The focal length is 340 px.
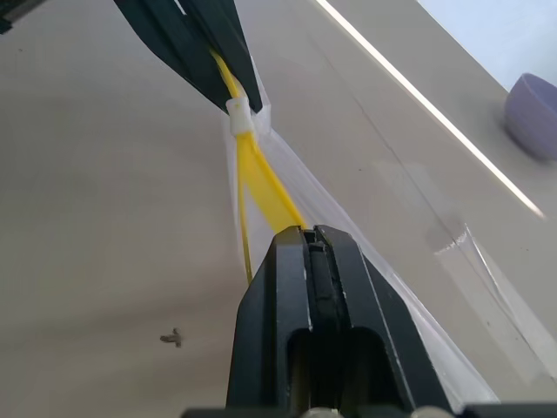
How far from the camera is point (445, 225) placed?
9.89 inches

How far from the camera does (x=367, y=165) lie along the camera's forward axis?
0.255 meters

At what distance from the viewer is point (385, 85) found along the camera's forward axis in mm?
364

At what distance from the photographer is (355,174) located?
24.0 cm

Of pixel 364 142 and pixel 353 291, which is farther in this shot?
pixel 364 142

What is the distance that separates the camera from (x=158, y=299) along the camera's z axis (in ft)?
0.433

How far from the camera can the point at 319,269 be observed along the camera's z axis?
72 millimetres

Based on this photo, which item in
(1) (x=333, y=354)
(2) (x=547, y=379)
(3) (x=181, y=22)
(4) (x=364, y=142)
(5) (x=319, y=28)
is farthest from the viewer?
(5) (x=319, y=28)

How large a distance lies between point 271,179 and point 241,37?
4.8cm

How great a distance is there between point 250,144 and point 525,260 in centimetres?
26.7

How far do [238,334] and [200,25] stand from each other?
9.7cm

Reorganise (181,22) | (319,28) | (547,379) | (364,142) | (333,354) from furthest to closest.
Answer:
(319,28) > (364,142) > (547,379) > (181,22) > (333,354)

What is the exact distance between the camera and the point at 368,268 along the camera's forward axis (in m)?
0.071

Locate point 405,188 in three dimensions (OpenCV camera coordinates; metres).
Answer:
(0.100, -0.015, 0.258)

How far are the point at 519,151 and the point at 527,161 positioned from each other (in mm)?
16

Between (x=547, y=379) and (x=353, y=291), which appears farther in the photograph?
(x=547, y=379)

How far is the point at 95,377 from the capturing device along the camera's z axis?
0.108 m

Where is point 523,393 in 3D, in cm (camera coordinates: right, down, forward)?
(13.7, 10.1, 18.4)

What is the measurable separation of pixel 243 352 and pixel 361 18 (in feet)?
1.700

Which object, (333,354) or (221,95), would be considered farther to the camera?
(221,95)

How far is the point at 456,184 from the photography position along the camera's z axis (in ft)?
0.975

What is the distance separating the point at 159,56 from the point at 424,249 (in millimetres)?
191

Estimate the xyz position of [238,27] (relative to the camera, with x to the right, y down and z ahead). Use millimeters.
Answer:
(-11, -59, 111)
